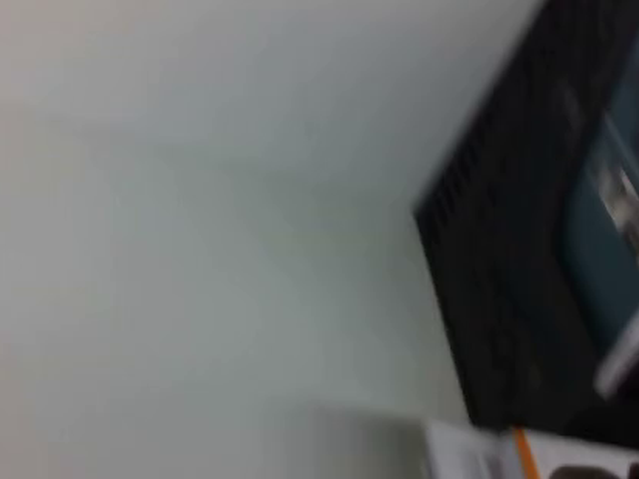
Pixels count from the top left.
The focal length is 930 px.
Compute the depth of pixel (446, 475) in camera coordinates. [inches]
16.5 inches
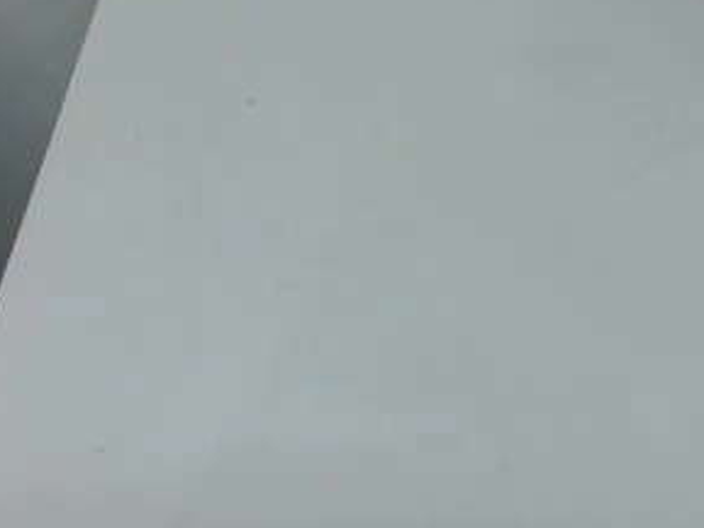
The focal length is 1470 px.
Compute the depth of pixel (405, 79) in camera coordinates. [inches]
18.4 inches
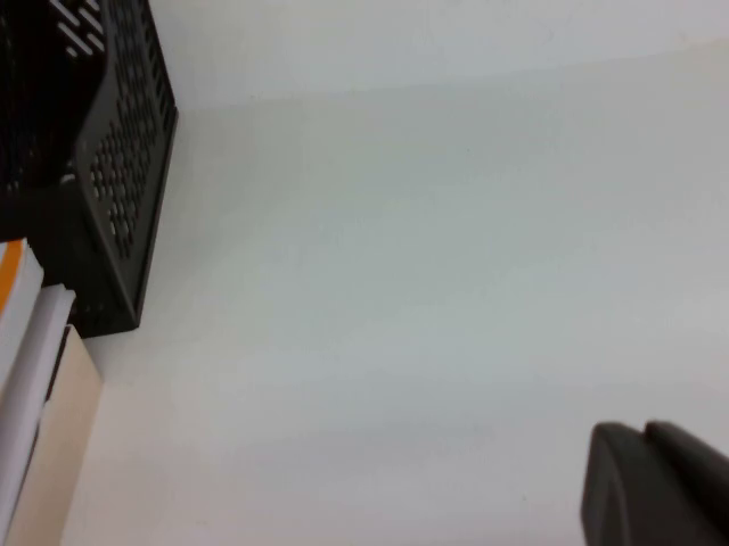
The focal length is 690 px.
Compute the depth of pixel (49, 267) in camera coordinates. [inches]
13.2 inches
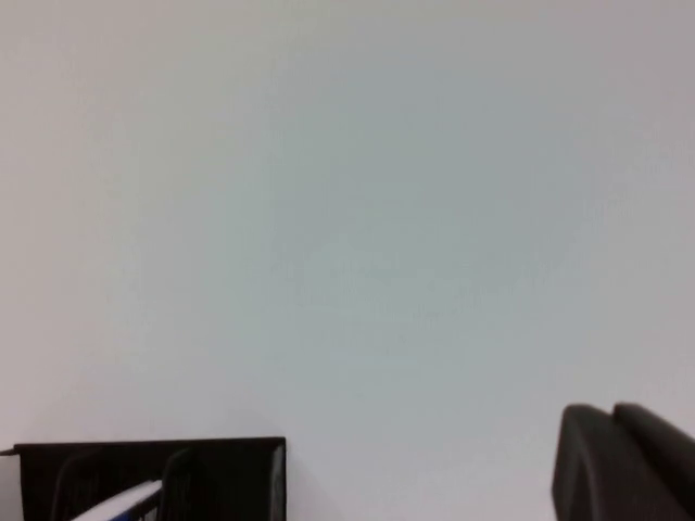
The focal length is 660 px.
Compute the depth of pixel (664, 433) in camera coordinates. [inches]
4.0 inches
